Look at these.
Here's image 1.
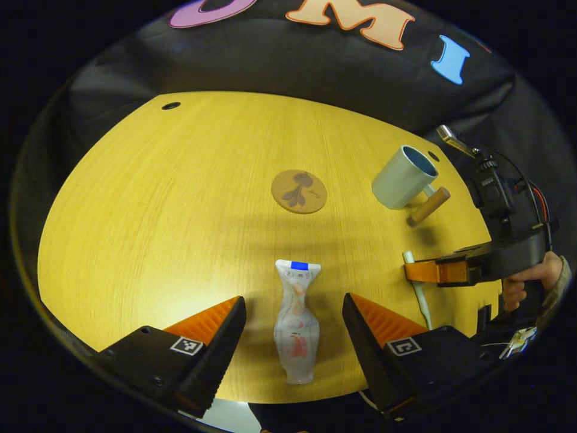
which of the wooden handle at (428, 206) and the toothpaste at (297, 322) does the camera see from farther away The wooden handle lies farther out.
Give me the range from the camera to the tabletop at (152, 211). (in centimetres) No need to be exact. The camera is 21 cm from the tabletop at (152, 211).
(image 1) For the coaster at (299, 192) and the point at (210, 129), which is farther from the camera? The point at (210, 129) is more distant.
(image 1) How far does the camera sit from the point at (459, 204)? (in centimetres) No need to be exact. Roughly 38 cm.
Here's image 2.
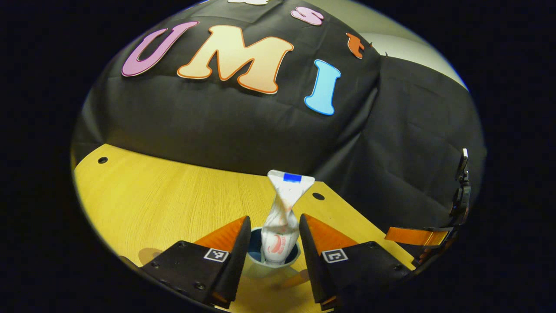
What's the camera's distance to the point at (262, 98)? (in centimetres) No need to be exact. 42 cm.
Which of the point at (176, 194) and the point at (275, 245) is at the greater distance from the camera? The point at (176, 194) is further away.
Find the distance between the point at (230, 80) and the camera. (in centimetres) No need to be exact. I'd say 36 cm.
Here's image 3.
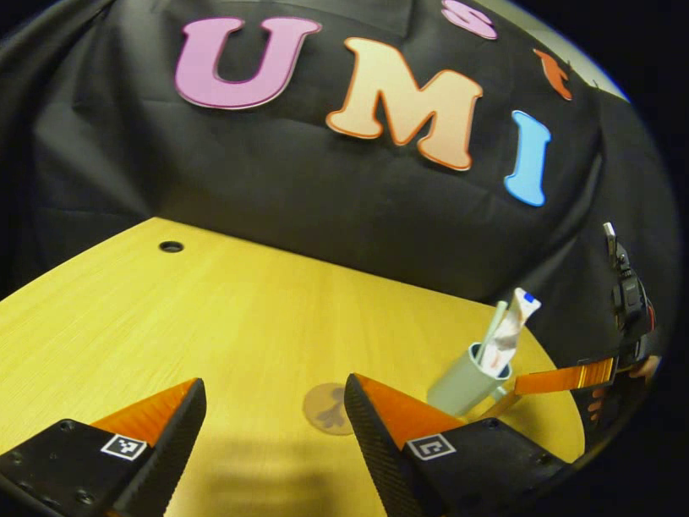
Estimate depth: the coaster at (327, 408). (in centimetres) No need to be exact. I'd say 26 cm.
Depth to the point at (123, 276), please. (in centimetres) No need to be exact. I'd say 32 cm.
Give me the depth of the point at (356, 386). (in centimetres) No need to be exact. Roughly 13 cm.
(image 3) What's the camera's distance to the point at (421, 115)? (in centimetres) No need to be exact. The point at (421, 115) sits about 51 cm away.
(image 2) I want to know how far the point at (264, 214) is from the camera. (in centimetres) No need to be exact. About 33 cm.
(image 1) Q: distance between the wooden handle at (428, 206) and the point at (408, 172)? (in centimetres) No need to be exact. approx 7 cm
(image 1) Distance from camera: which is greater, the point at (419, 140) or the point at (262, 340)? The point at (419, 140), it's more distant.
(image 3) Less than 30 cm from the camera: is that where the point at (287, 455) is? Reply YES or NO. YES
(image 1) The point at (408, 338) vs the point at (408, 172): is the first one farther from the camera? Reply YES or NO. NO
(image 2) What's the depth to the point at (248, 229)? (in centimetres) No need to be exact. Estimated at 12 cm.
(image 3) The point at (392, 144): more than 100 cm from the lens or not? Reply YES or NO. NO
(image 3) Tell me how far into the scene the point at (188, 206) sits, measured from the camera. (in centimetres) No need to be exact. Roughly 55 cm from the viewpoint.
